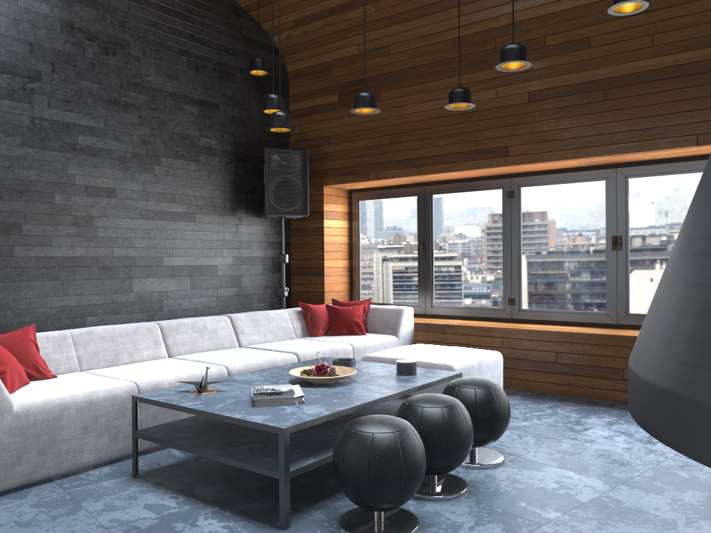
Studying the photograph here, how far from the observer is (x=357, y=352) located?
5.26 meters

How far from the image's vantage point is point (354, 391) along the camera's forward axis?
10.9ft

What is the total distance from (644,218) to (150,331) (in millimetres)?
4089

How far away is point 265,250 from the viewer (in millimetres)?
6712

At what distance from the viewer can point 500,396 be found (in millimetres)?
3379

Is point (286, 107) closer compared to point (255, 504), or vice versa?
point (255, 504)

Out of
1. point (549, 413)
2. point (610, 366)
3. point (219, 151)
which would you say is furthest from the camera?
point (219, 151)

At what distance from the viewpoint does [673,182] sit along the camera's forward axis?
5.05m

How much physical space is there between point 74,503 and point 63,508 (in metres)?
0.06

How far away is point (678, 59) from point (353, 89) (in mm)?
3083

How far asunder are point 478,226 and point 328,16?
8.59 feet

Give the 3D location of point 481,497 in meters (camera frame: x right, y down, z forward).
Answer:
(0.60, 1.11, 2.94)

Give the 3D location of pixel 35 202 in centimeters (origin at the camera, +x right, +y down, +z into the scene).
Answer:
(-248, -48, 476)

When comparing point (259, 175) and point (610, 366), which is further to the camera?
point (259, 175)

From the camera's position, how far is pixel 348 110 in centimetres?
650

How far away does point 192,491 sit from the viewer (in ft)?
10.0

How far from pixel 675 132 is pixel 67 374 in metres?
4.59

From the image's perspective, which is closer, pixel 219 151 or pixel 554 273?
pixel 554 273

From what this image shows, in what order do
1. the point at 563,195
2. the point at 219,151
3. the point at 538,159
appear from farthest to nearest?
the point at 219,151
the point at 563,195
the point at 538,159

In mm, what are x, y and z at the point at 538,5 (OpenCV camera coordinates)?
(1551, -2205, 5220)

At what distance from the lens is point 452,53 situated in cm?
574

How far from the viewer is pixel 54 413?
319 centimetres

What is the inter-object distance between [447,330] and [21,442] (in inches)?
147
